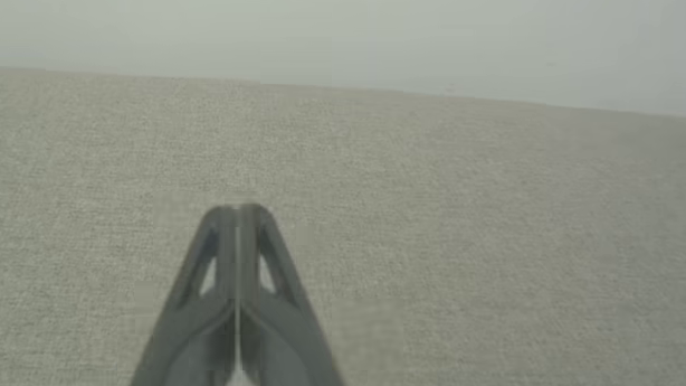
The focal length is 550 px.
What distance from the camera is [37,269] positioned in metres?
0.227

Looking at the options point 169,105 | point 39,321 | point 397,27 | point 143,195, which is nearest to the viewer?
point 39,321

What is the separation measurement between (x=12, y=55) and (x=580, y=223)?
0.552m

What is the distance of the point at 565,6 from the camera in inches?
24.46

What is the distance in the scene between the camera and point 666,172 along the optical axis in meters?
0.403

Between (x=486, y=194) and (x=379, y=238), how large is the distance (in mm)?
87

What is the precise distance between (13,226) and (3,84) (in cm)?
19.5

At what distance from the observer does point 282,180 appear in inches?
12.46

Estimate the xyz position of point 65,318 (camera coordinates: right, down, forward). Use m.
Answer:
(-0.112, 0.051, 0.210)

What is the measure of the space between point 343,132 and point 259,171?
0.282ft

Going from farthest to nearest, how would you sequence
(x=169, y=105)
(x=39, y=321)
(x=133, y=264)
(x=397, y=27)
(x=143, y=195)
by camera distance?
(x=397, y=27)
(x=169, y=105)
(x=143, y=195)
(x=133, y=264)
(x=39, y=321)

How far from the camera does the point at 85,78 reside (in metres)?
0.415

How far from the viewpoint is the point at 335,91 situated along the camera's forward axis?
1.518ft

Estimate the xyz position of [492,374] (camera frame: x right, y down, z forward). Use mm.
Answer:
(59, 73, 234)

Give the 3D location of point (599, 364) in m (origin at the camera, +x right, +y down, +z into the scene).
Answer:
(0.106, 0.072, 0.249)

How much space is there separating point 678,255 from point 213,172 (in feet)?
0.845

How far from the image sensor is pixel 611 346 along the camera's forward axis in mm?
259

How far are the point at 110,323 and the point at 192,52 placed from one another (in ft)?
1.381

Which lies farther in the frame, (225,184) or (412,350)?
(225,184)

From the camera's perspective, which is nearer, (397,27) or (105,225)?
(105,225)

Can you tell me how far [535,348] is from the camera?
0.819ft

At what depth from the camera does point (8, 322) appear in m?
0.203
